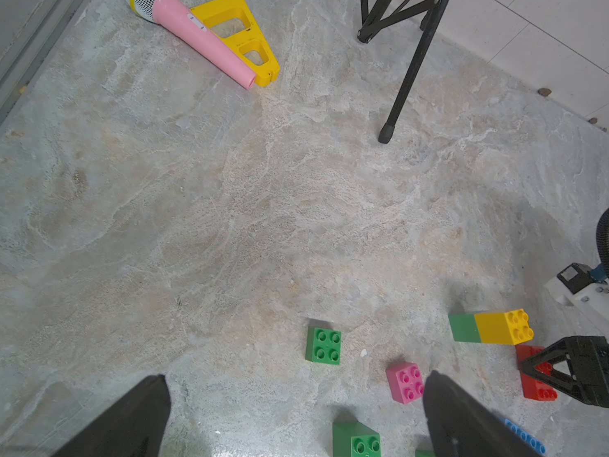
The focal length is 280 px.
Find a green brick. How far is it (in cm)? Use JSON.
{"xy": [355, 441], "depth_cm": 25.6}
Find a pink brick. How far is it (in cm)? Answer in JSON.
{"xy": [405, 379], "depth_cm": 30.4}
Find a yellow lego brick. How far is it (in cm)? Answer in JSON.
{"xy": [503, 328], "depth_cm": 31.2}
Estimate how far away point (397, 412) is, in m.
0.308
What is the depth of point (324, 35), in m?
0.428
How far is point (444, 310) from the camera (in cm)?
36.1
